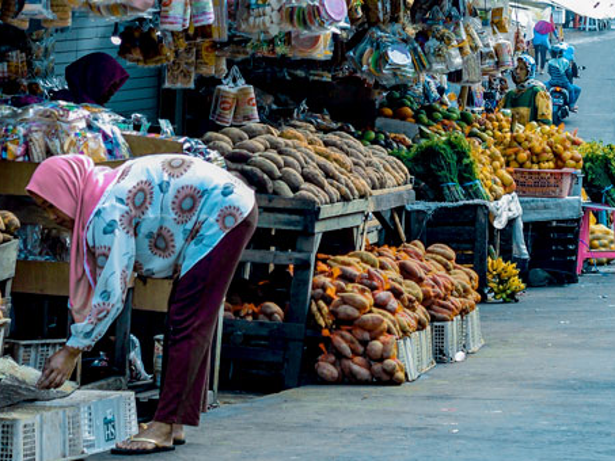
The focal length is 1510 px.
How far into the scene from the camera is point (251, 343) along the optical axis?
8798 mm

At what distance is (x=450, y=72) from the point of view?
14255mm

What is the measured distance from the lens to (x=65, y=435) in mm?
6191

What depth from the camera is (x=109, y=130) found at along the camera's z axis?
26.8 ft

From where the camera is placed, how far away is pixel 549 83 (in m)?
32.1

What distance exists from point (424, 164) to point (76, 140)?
15.0 feet

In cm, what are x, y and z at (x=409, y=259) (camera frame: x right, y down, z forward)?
(68, 20, 1014)

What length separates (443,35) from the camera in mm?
13227

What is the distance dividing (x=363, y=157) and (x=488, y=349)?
5.09 feet

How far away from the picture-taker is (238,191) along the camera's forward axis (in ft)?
20.8

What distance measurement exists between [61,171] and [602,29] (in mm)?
45086

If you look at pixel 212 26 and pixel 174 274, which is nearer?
pixel 174 274

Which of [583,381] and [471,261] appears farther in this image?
[471,261]

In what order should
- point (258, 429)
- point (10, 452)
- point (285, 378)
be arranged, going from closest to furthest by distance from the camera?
point (10, 452), point (258, 429), point (285, 378)

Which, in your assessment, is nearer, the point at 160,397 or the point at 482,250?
the point at 160,397

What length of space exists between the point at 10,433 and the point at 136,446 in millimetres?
666

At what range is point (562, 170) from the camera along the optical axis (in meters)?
13.8

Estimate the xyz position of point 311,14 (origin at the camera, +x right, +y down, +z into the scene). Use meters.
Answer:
(0.03, -1.43, 9.98)

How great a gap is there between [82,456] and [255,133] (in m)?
3.76

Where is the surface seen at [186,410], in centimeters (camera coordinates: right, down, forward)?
(-51, 76, 642)

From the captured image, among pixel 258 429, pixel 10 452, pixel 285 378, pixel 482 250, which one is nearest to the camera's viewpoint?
pixel 10 452

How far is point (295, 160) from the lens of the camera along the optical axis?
354 inches

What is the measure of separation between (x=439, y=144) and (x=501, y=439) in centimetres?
519
